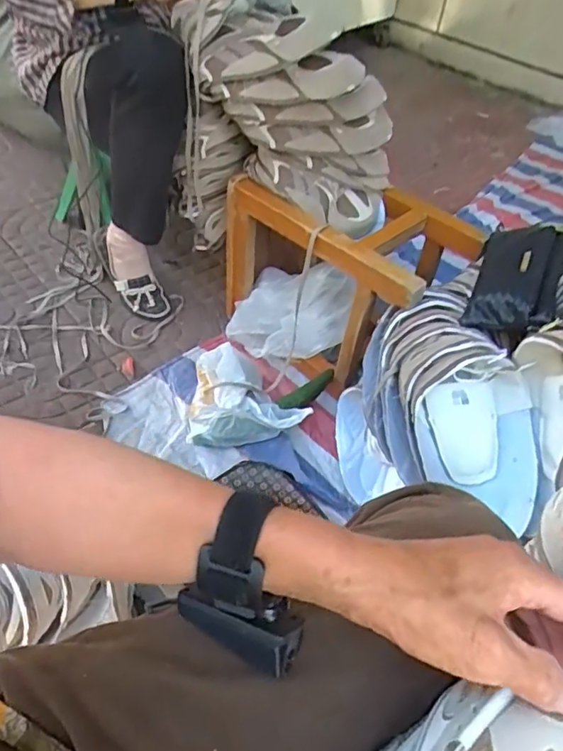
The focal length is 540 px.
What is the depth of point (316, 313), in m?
0.949
